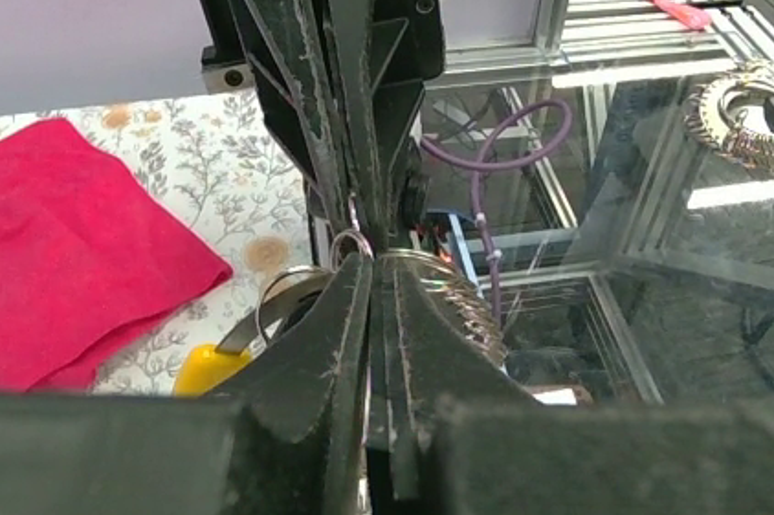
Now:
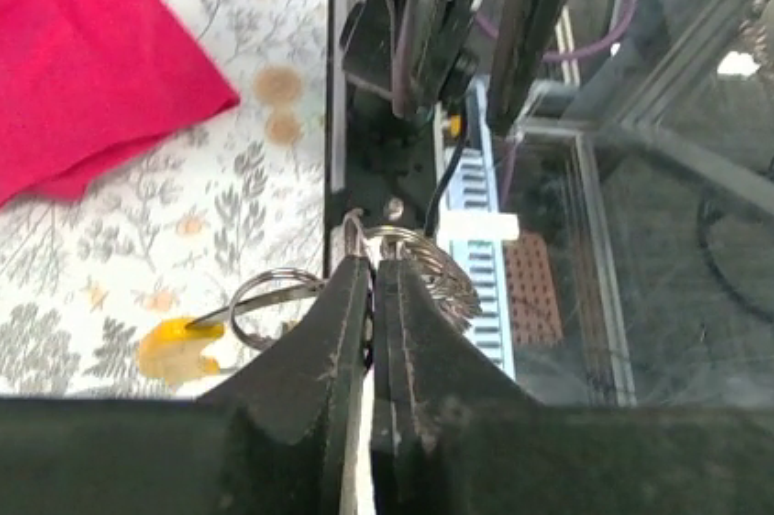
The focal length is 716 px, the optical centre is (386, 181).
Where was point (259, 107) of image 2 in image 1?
[252, 275]
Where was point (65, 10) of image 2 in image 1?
[68, 223]
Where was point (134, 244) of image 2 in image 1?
hidden
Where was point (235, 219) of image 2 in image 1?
hidden
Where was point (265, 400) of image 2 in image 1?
on the gripper
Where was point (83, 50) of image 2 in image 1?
[85, 252]
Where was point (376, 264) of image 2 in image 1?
moved
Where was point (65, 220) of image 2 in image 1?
hidden
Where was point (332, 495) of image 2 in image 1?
on the gripper
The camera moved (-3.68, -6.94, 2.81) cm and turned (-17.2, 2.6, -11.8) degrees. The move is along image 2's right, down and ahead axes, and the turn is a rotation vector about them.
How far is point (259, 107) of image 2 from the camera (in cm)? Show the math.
Match in image 1: (252, 275)
Lens distortion: small
With the camera's turn undone = (252, 275) rotated by (17.2, -2.6, 11.8) degrees = (222, 26)
Parallax in y = 26 - 107 = -81 px
Pixels from centre = 26 - 181 = -155 px
Depth = (focal length × move down - pixels from centre × move ahead) / parallax = (716 × (-6.94) - (-155) × 2.81) / (-81) = (-4969.04 - (-435.55)) / (-81) = -4533.49 / (-81) = 56.0 cm
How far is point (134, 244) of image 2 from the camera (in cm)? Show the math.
Match in image 1: hidden, so can't triangulate
Depth by eye ≈ 49.6 cm
